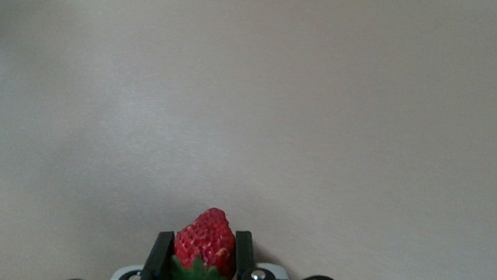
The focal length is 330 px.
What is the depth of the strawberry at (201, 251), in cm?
14.3
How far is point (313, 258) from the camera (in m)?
0.170
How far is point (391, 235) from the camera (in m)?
0.166
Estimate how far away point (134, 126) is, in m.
0.228
